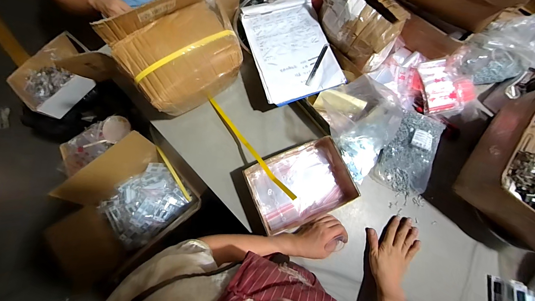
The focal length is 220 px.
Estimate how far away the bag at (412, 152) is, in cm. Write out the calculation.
Edge pixels: (427, 116), (393, 190)
True span ≈ 22.5 cm
Apparent span = √((427 - 393)² + (190 - 116)²) = 81 px
Distance from the camera = focal length × true span / apparent span = 220 × 22.5 / 81 = 61.1 cm
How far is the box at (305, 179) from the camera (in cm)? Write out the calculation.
Edge pixels: (255, 205), (345, 163)
True span ≈ 26.3 cm
Apparent span = √((345 - 255)² + (205 - 163)²) = 99 px
Distance from the camera = focal length × true span / apparent span = 220 × 26.3 / 99 = 58.4 cm
